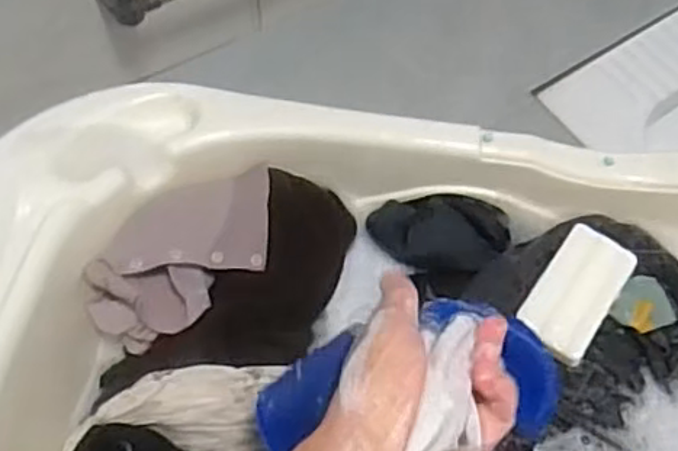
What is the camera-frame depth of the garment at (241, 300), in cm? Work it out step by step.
Edges: (286, 171), (94, 405)
Actual size parallel to the image plane ≈ 27.0 cm
Size in pixels = √((286 - 94)² + (405 - 171)²) = 303 px
Focal length ≈ 830 px
Distance = focal length · actual size / size in pixels = 830 · 27.0 / 303 = 74.0 cm
